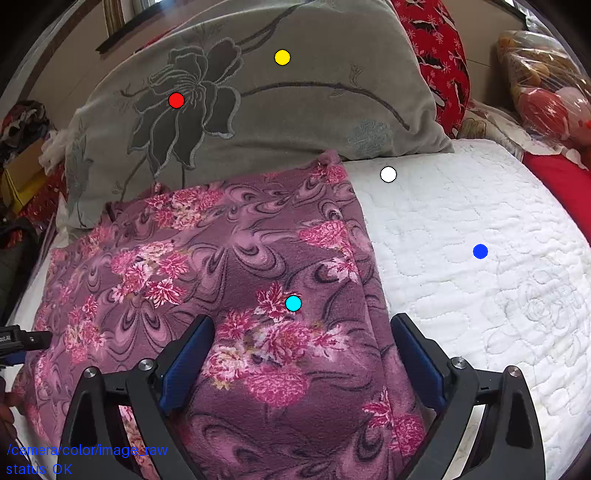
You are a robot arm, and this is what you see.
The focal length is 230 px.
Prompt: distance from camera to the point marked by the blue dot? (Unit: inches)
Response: 4.5 inches

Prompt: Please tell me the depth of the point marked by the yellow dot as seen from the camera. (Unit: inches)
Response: 6.4 inches

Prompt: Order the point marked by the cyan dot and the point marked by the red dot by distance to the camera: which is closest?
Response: The point marked by the cyan dot

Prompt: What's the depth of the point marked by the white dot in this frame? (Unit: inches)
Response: 7.7 inches

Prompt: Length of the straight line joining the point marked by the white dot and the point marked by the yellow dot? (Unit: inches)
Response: 6.2 inches

